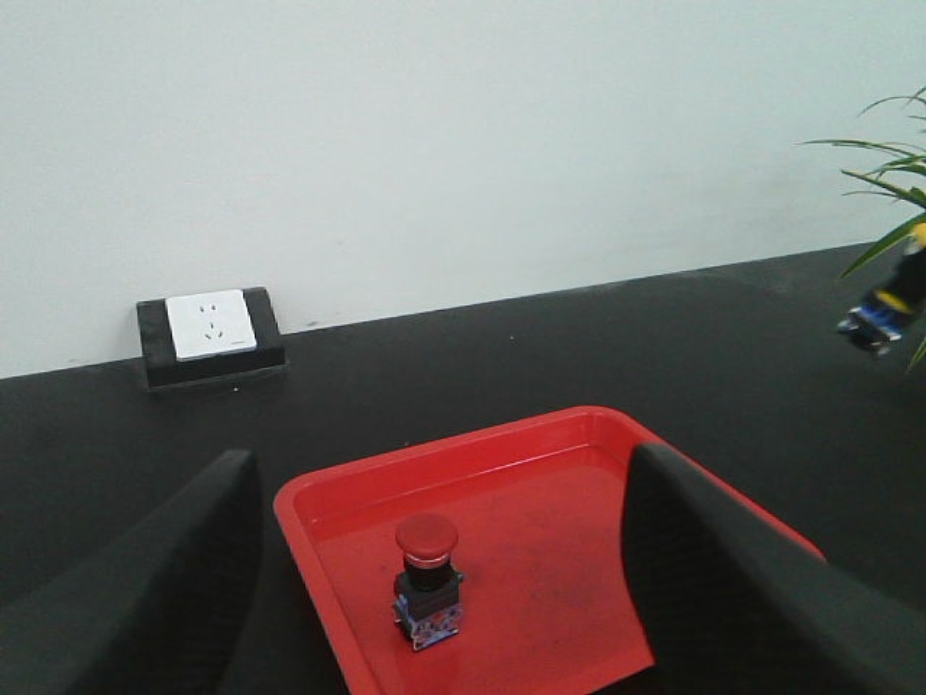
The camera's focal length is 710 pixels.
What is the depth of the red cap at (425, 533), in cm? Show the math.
Real size ≈ 3.3 cm
Endpoints: (417, 516), (441, 564)
Apparent size = √((441 - 417)² + (564 - 516)²) = 54 px
Depth = focal length · real size / apparent size = 710 · 3.3 / 54 = 43.4 cm
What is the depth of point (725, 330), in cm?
95.3
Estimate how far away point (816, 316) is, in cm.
101.4
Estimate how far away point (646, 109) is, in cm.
103.8
